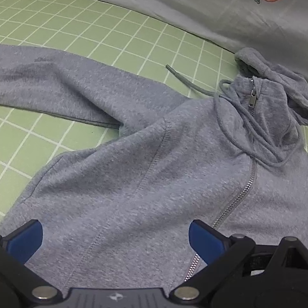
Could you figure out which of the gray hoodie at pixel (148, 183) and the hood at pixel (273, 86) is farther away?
hood
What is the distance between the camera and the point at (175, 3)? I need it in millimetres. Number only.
387
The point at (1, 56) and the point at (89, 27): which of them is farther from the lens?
point at (89, 27)
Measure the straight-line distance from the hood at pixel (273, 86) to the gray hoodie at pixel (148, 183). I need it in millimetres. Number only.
217
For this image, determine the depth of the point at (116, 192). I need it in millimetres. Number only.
214
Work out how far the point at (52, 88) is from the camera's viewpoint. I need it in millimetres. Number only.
268
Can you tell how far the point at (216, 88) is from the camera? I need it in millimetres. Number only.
349
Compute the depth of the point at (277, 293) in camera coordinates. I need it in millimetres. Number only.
55
